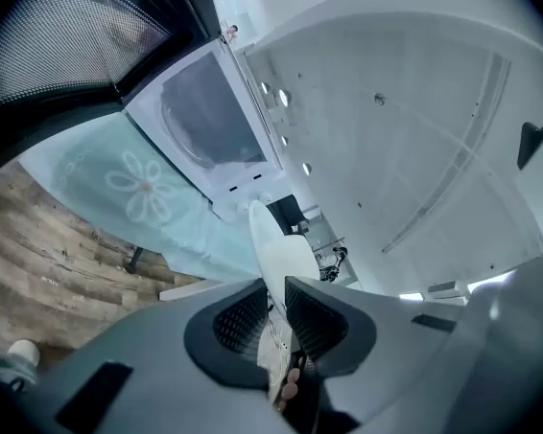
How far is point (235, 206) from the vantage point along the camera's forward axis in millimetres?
425

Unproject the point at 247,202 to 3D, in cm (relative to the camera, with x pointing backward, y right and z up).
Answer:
(-42.2, -6.9, 4.2)

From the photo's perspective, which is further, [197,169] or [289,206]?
[289,206]

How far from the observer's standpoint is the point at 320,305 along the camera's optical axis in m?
0.073

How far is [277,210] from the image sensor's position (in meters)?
1.013

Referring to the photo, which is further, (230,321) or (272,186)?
(272,186)

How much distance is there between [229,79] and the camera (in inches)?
8.02

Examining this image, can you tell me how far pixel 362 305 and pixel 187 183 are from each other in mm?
428

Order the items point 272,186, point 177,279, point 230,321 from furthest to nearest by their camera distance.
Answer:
point 177,279 > point 272,186 > point 230,321

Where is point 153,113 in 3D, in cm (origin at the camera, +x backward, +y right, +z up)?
(-21.4, -24.8, 21.4)

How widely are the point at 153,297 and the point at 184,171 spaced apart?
0.886m

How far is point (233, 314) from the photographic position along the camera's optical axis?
74mm

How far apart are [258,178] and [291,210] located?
63.0 cm

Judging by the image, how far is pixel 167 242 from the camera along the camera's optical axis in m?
0.257

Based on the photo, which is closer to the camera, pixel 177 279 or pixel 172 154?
pixel 172 154

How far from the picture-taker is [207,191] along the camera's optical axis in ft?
1.300

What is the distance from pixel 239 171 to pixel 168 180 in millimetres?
186

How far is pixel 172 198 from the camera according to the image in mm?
286

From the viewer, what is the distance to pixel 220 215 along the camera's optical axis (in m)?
0.436

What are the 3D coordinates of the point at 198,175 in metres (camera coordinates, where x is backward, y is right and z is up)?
(-0.355, -0.195, 0.108)

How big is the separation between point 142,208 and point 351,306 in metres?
0.305

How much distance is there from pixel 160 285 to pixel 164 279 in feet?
0.177

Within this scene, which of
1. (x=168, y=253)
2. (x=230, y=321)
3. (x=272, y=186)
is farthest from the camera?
(x=272, y=186)
